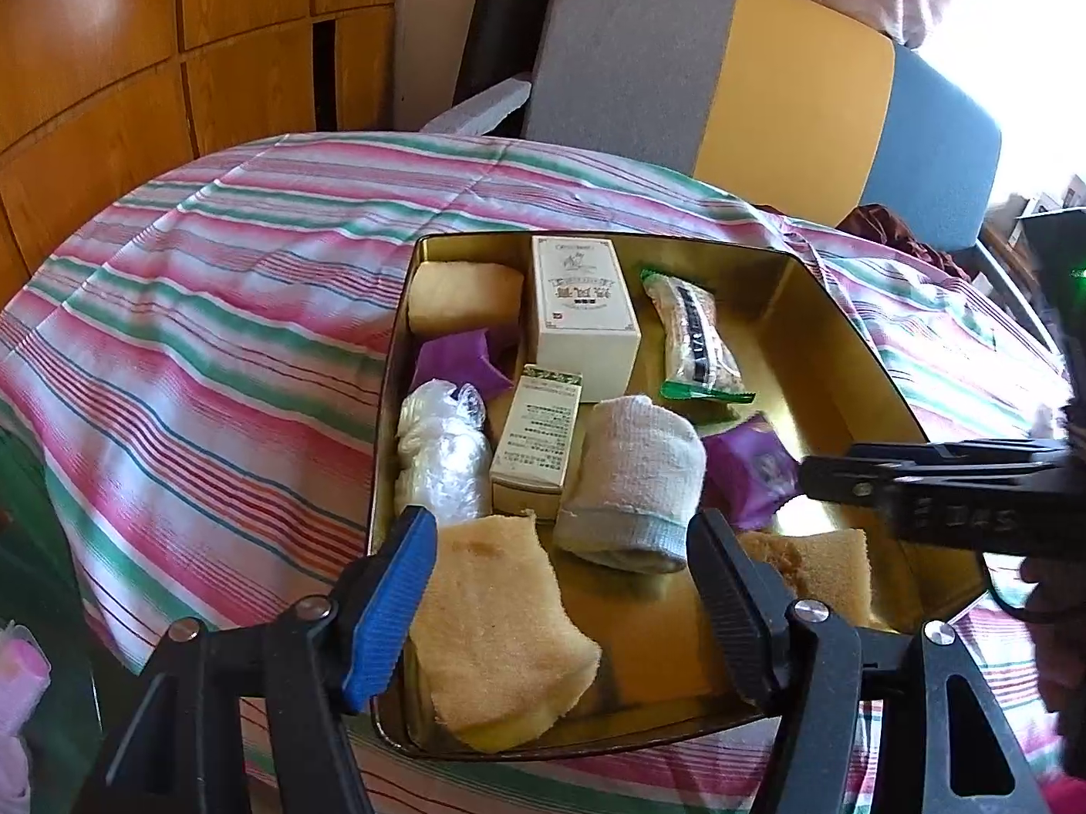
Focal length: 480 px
how far is it the yellow sponge at (494, 627) to the small green-topped box at (535, 442)
A) 17.3 cm
B) 8.6 cm
C) 34.7 cm
D) 4.3 cm
B
Does the white box at (581, 310) measure less than 3.5 cm from side to side?
A) No
B) Yes
A
Tell me the distance from the camera to the gold tin tray.
A) 16.0 cm
B) 28.7 cm
B
